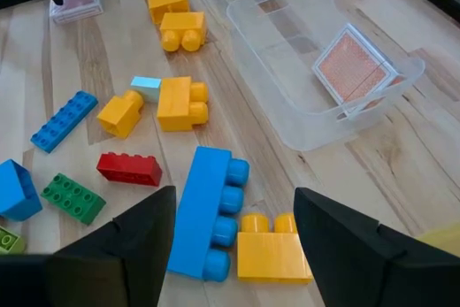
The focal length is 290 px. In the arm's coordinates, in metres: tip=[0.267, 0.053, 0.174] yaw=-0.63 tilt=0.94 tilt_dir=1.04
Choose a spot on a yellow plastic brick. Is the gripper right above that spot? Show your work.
Yellow plastic brick: at (273, 253)
Where the gripper would land: (246, 272)
Error right in the picture ≈ 0.025 m
Error up in the picture ≈ 0.015 m
Picture right, in the arm's axes = (cos(yaw), sin(yaw)) = (cos(-0.63), sin(-0.63)) = (0.808, -0.589)
Picture up, in the arm's axes = (-sin(yaw), cos(yaw)) = (0.589, 0.808)
Move = error right * picture right + error up * picture up = 0.025 * (0.808, -0.589) + 0.015 * (0.589, 0.808) = (0.029, -0.003) m
New position = tip + move = (0.267, 0.053) + (0.029, -0.003) = (0.296, 0.050) m
Distance to move = sqrt(0.029^2 + (-0.003)^2) = 0.029 m
Lined up (within 0.02 m)? 0.029 >= 0.02, so no
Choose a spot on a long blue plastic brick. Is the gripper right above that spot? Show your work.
Long blue plastic brick: at (208, 213)
Where the gripper would land: (246, 272)
Error right in the picture ≈ -0.032 m
Error up in the picture ≈ 0.054 m
Picture right, in the arm's axes = (cos(yaw), sin(yaw)) = (cos(-0.63), sin(-0.63)) = (0.808, -0.589)
Picture up, in the arm's axes = (-sin(yaw), cos(yaw)) = (0.589, 0.808)
Move = error right * picture right + error up * picture up = -0.032 * (0.808, -0.589) + 0.054 * (0.589, 0.808) = (0.006, 0.062) m
New position = tip + move = (0.267, 0.053) + (0.006, 0.062) = (0.273, 0.115) m
Distance to move = sqrt(0.006^2 + 0.062^2) = 0.062 m
Lined up (within 0.02 m)? 0.062 >= 0.02, so no
